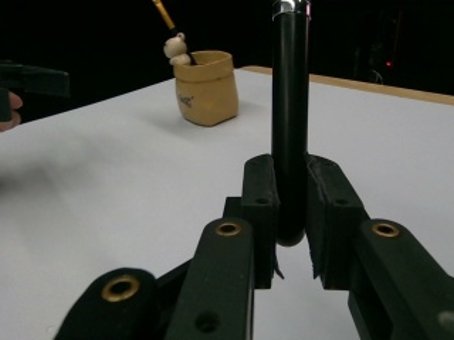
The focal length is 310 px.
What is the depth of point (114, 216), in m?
0.248
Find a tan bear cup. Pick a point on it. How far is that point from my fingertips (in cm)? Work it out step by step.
Where the fingertips would meet: at (286, 187), depth ≈ 11.2 cm
Tan bear cup: at (205, 80), depth ≈ 35.9 cm
Forward = object depth - fingertip depth = 35.9 - 11.2 = 24.7 cm
Right of the fingertips ≈ -7.5 cm
Down from the fingertips ≈ -11.1 cm
Total distance = √(forward² + right² + down²) = √(24.7² + (-7.5)² + (-11.1)²) = 28.1 cm
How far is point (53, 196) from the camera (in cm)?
28.1
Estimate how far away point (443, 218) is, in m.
0.213
